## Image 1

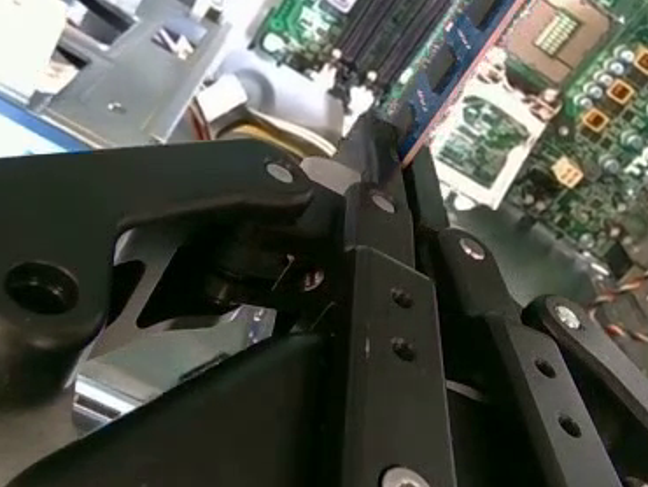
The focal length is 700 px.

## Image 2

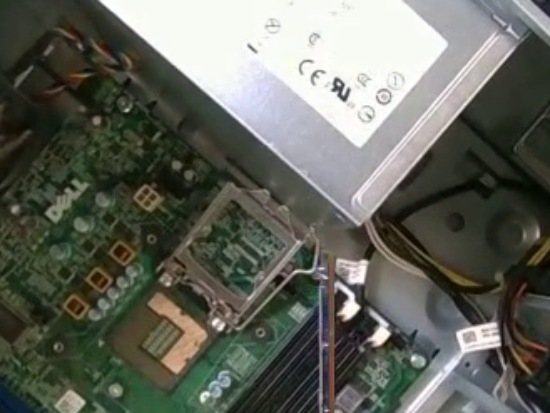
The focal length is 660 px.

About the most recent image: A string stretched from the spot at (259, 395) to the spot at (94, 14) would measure 19.9 cm.
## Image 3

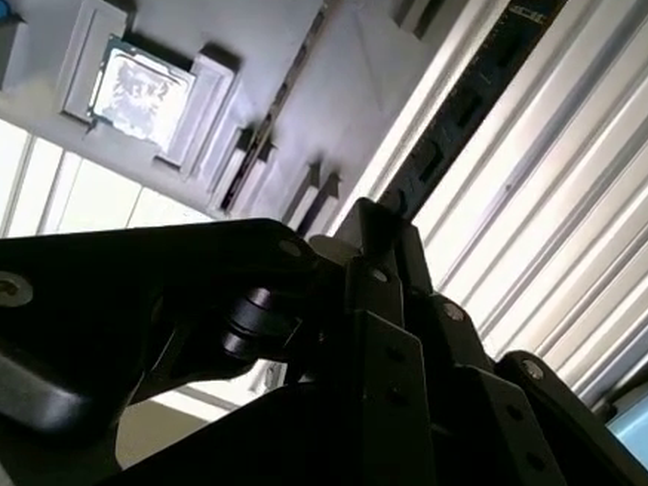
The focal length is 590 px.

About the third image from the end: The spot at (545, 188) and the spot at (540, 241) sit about 3.7 cm from each other.
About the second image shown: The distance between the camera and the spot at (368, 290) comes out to 35.5 cm.
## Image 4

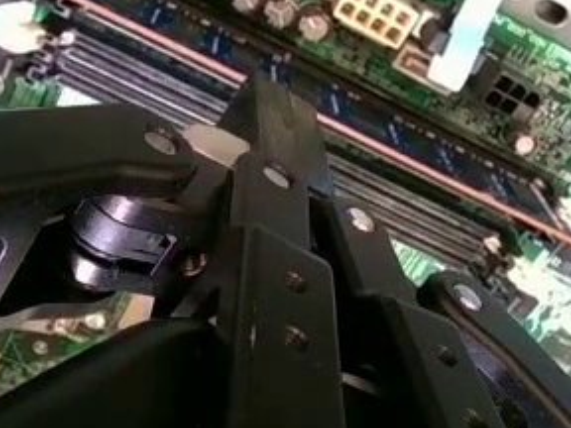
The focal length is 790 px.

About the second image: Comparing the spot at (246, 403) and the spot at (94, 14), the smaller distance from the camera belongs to the spot at (94, 14).
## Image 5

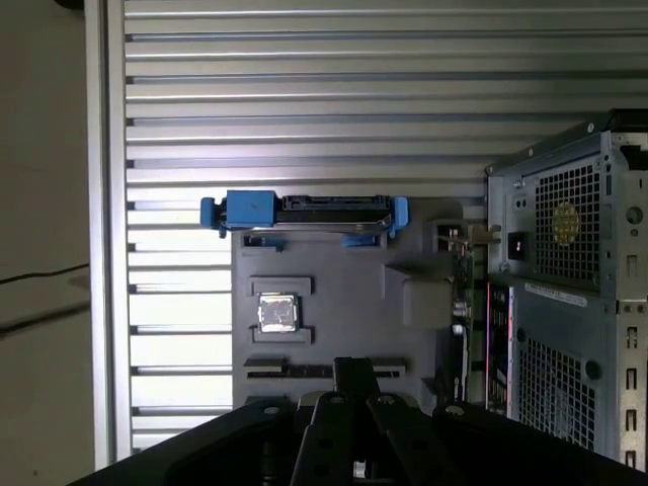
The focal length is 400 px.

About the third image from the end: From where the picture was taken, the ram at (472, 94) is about 13.9 cm away.
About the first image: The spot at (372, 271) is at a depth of 9.5 cm.
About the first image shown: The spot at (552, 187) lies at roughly 36.4 cm from the camera.
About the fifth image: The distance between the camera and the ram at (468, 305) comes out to 29.9 cm.
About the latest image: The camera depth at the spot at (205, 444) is 9.0 cm.
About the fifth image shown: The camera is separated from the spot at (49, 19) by 116.0 cm.
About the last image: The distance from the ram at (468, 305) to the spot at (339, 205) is 14.1 cm.
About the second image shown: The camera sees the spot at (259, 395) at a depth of 33.7 cm.
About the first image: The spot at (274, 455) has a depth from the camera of 7.1 cm.
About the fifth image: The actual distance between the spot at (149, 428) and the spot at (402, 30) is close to 45.2 cm.
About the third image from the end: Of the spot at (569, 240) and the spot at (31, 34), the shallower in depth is the spot at (31, 34).
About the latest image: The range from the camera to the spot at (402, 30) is 37.6 cm.
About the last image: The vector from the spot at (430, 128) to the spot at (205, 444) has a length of 35.2 cm.
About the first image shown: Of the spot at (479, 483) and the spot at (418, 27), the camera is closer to the spot at (479, 483).
